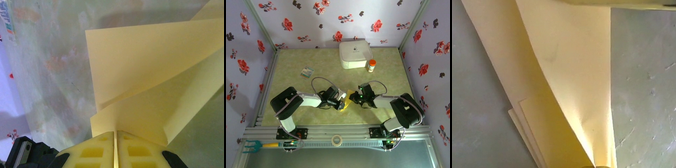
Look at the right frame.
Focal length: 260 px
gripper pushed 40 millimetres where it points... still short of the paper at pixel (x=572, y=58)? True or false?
false
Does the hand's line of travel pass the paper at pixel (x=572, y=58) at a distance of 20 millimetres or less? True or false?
false
